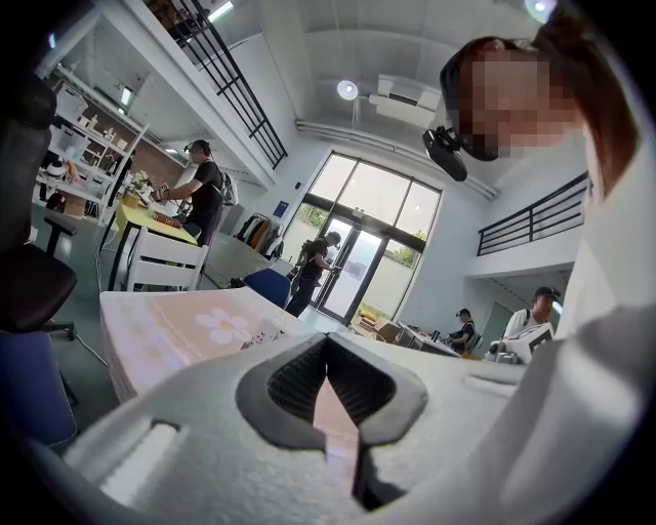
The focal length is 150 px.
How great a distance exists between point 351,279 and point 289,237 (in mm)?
2010

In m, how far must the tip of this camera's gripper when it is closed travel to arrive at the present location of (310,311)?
3.743

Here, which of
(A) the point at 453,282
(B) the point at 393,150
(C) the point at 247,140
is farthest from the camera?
(B) the point at 393,150

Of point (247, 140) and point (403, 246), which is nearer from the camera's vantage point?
point (247, 140)

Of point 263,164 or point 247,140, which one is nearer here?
point 247,140

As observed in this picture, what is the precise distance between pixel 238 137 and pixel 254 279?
10.393ft

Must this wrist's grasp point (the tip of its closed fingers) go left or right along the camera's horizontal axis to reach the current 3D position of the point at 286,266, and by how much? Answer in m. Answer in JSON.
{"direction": "left", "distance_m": 0.955}

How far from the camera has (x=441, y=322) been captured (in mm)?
2995

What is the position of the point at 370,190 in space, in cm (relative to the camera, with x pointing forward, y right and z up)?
(408.6, 123.0, 190.1)

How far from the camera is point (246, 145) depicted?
272.0cm

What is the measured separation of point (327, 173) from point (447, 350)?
5.038 m

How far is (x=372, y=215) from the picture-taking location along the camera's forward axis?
394.9cm

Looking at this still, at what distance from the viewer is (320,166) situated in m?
4.216

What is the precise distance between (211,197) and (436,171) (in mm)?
5074

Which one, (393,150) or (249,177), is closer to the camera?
(393,150)

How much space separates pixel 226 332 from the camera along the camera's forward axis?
39.3cm

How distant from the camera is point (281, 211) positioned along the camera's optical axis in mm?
4010

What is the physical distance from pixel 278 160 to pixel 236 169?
1445 millimetres

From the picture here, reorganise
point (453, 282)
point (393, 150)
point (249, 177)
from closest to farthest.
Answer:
point (453, 282) < point (393, 150) < point (249, 177)

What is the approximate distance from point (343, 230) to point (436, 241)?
7.726 feet

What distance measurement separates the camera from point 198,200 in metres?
1.376

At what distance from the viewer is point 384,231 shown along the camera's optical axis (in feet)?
12.473

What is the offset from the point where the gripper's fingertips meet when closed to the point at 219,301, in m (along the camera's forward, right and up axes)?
(0.420, -0.430, -0.123)

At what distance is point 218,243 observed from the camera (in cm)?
291.4

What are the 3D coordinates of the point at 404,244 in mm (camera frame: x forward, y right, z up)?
(3699, 1972, 330)

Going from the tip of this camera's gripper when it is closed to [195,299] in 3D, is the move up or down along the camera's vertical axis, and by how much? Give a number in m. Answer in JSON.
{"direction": "down", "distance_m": 0.096}

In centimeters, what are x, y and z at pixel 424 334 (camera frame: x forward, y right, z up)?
(228.0, 171.0, -135.3)
